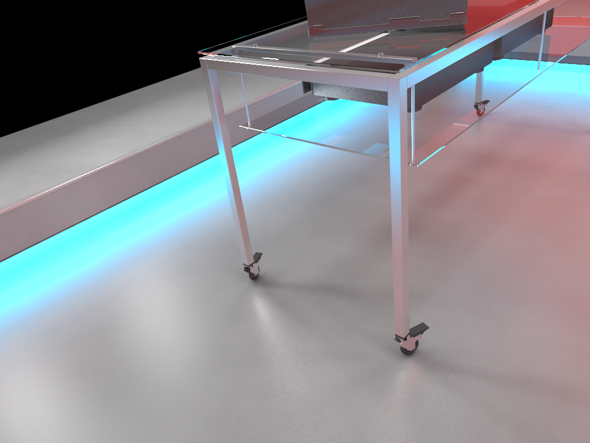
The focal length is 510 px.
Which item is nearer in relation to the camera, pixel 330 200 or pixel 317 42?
pixel 317 42

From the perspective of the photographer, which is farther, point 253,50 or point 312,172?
point 312,172

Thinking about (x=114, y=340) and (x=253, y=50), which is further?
(x=114, y=340)

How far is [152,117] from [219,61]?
1.19m

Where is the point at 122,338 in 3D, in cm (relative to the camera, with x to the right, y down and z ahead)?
(-48, 32, 141)

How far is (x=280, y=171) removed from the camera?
222 cm

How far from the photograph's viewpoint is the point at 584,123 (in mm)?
2261

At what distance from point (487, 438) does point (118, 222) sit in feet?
4.96

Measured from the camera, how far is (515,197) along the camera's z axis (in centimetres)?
179

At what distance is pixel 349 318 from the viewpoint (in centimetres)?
137

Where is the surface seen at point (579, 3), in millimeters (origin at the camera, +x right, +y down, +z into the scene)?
(1794, -1370, 3217)

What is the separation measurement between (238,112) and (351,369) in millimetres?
1373

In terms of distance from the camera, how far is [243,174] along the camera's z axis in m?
2.24

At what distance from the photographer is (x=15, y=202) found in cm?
166

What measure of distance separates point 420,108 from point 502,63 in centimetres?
45

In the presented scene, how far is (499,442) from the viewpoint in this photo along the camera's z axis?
101cm

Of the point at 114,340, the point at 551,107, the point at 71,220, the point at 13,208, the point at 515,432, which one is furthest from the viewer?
the point at 551,107

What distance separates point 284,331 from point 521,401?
58cm

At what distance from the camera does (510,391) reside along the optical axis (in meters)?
1.11

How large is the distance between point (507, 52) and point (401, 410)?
1.13 m

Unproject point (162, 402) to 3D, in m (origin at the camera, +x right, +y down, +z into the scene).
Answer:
(-0.31, 0.42, 1.20)

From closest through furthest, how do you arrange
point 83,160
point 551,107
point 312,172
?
point 83,160, point 312,172, point 551,107

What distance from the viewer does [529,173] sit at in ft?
6.32
